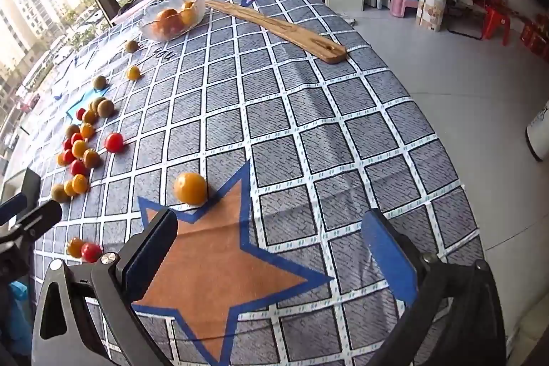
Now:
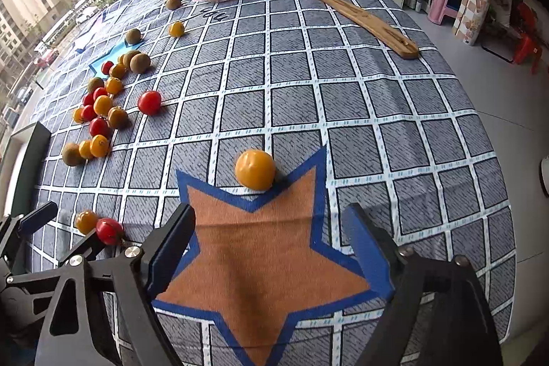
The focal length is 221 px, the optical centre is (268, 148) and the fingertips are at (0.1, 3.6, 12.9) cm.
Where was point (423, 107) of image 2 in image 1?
[348, 107]
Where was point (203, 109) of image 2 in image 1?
[155, 144]
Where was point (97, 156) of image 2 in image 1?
[79, 192]
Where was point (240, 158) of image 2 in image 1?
[178, 181]
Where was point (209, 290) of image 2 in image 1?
[168, 291]
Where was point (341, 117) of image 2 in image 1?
[263, 132]
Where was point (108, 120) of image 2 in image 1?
[84, 161]
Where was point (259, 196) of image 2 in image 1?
[198, 209]
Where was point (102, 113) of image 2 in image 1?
[79, 156]
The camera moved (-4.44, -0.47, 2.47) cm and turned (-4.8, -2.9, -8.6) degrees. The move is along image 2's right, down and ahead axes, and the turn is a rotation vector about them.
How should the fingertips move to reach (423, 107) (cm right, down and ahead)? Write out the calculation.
Match in image 1: (348, 107)
Lens distortion: too large to triangulate
Depth by eye ≈ 14.5 cm
Right of the camera ≈ 12.7 cm
Down from the camera ≈ -3.3 cm
From the fingertips = (right, down, depth) − fingertips = (12.7, -3.3, 14.5) − (0.1, 3.6, 12.9) = (12.6, -6.9, 1.6) cm
Is that point where the fingertips would close? no
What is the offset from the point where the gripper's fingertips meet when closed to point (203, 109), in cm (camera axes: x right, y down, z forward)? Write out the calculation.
Match in image 1: (155, 144)
Lens distortion: too large to triangulate
Depth by eye ≈ 17.3 cm
Right of the camera ≈ -5.3 cm
Down from the camera ≈ -3.1 cm
From the fingertips = (right, down, depth) − fingertips = (-5.3, -3.1, 17.3) − (0.1, 3.6, 12.9) = (-5.4, -6.7, 4.4) cm
Is that point where the fingertips would close? no
